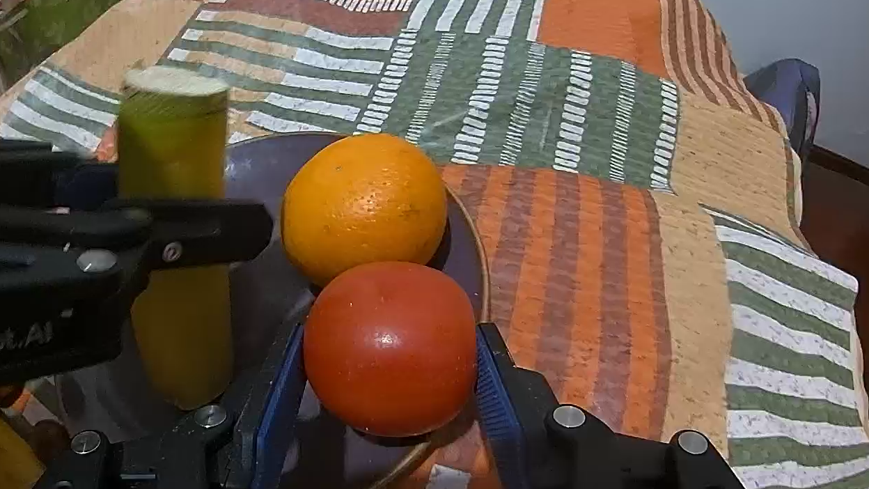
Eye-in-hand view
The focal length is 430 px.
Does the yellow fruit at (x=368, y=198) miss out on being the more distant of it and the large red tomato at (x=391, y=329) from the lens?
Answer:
no
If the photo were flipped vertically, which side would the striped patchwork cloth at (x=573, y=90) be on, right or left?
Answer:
right
